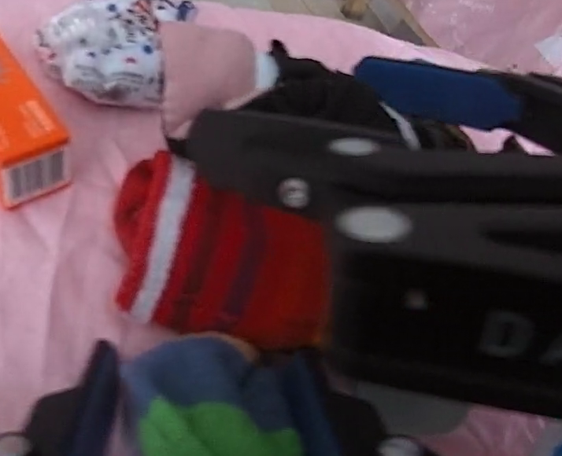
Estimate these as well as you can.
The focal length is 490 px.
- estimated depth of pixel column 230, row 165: 4.2in
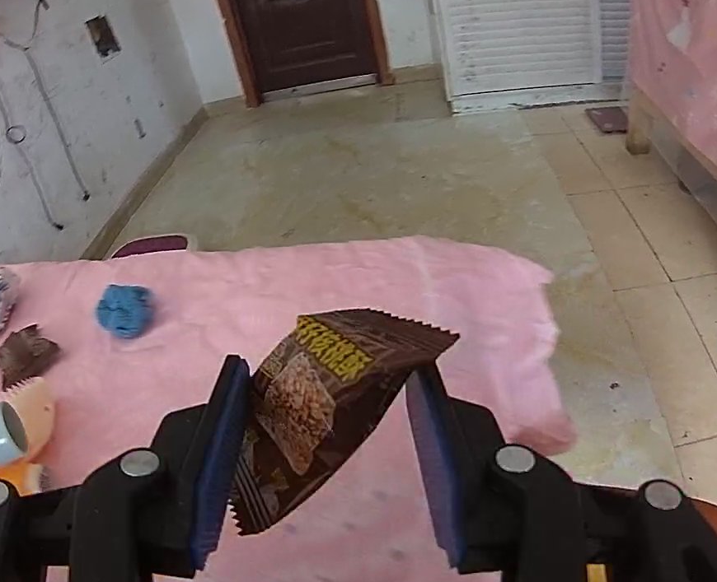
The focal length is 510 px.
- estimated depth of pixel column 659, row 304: 46.6in
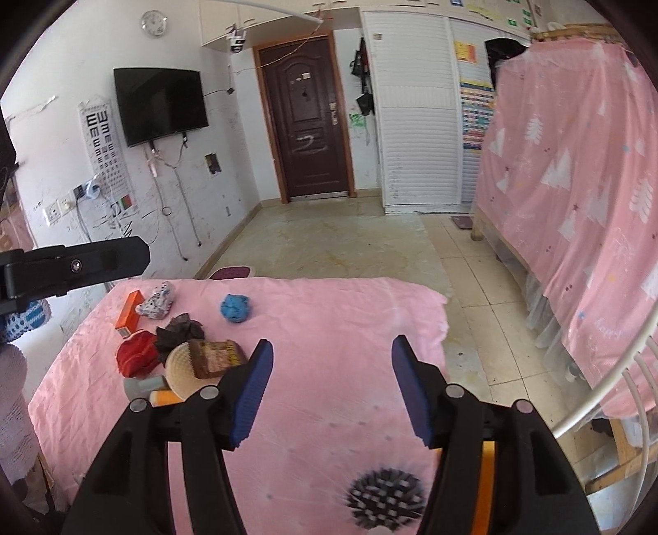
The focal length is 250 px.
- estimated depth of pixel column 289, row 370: 8.6in
